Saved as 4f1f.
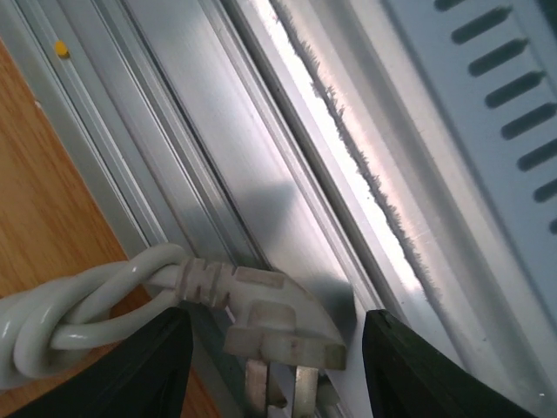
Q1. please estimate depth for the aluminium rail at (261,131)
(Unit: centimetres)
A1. 10.8 centimetres

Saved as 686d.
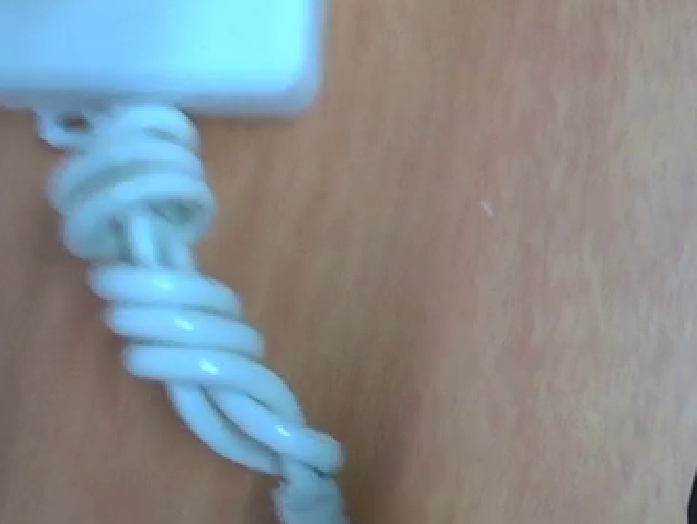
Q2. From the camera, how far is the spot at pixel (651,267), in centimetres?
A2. 17.7 centimetres

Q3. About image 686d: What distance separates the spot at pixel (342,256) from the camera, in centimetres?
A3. 18.4 centimetres

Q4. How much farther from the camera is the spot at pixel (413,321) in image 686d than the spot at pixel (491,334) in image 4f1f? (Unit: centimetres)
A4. 7.3 centimetres

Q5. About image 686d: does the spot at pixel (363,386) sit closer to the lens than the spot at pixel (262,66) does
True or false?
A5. False

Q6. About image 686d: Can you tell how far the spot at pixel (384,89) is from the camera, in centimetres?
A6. 18.3 centimetres

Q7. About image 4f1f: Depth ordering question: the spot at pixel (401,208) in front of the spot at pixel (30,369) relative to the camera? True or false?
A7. False

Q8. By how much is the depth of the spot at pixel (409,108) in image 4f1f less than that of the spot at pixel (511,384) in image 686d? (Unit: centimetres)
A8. 7.3 centimetres

